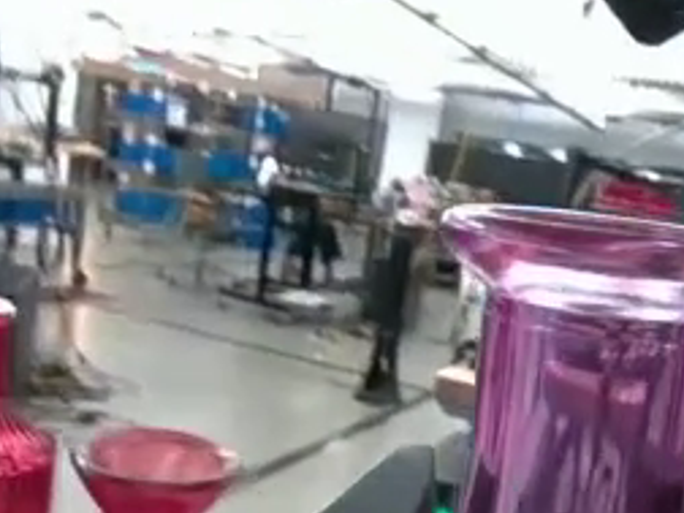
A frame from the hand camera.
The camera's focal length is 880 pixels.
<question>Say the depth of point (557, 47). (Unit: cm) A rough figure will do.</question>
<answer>About 556 centimeters from the camera.</answer>
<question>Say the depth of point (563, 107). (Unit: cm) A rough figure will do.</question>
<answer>About 559 centimeters from the camera.</answer>
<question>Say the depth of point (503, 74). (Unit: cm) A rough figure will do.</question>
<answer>About 565 centimeters from the camera.</answer>
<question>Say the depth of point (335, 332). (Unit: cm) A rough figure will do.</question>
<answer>About 547 centimeters from the camera.</answer>
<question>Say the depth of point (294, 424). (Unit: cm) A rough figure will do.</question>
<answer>About 374 centimeters from the camera.</answer>
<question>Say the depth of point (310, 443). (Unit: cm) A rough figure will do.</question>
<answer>About 353 centimeters from the camera.</answer>
